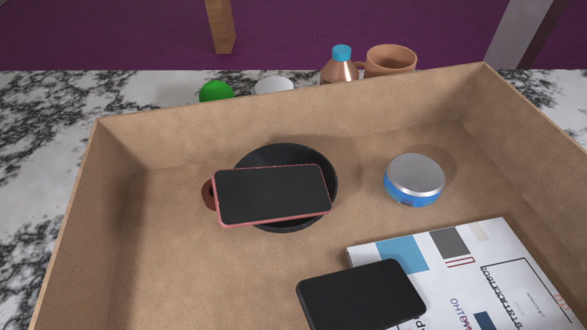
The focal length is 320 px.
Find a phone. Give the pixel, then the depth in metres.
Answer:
(360, 298), 0.341 metres

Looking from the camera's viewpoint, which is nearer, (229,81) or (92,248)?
(92,248)

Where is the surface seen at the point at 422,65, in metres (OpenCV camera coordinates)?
(0.817, -0.627, 2.032)

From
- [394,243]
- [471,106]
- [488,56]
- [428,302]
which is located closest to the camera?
[428,302]

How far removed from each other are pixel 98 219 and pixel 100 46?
7.937 feet

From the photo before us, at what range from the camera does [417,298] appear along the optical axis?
0.363 metres

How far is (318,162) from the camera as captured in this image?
48.5 cm

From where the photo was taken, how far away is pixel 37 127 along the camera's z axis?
0.628 meters

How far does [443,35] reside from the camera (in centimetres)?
228.0

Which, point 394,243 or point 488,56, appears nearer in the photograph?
point 394,243

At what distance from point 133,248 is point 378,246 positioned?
33.4cm

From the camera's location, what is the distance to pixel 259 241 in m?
0.446

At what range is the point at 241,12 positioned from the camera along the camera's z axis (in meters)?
2.628

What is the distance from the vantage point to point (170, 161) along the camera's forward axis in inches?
21.07

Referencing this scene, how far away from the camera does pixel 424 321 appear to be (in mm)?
356

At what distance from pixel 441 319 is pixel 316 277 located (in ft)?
0.492

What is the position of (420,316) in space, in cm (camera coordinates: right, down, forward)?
(14.2, 17.0, 36.0)

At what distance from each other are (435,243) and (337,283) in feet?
0.516

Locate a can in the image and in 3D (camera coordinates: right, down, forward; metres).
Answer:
(413, 180), at (0.174, 0.022, 0.466)
